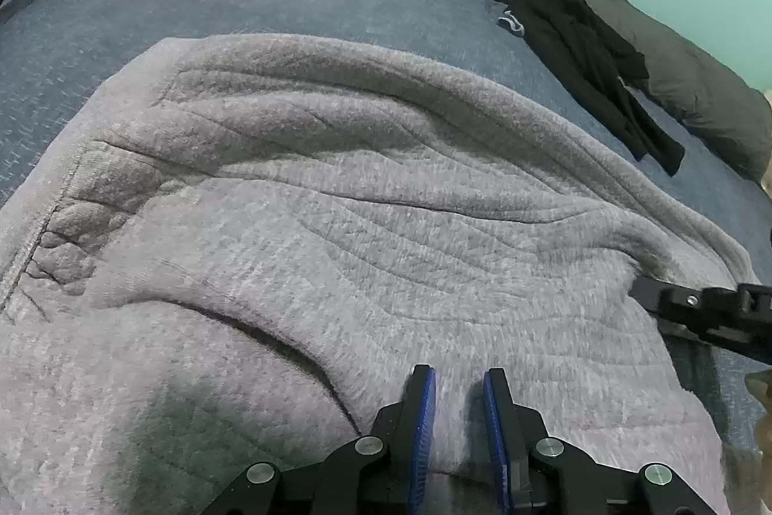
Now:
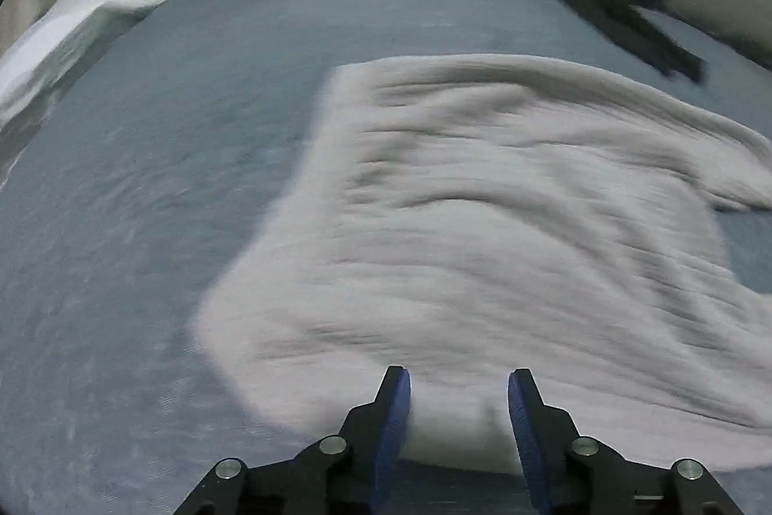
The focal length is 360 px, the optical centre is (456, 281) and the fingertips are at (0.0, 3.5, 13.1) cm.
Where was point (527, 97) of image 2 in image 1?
[416, 127]
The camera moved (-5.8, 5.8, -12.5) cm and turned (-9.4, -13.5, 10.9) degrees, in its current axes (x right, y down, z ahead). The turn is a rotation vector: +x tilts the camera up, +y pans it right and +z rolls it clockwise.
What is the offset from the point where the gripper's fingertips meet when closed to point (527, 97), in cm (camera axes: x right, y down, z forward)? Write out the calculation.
In image 1: (416, 127)
Lens distortion: too large to triangulate
Estimated depth ~ 29.2 cm
Right of the camera ~ 6.4 cm
Down from the camera ~ -16.6 cm
Offset = (right, down, depth) - fingertips = (6.4, -16.6, 29.2) - (0.0, 3.5, 13.1) = (6.4, -20.1, 16.1) cm
Between the fingers? no
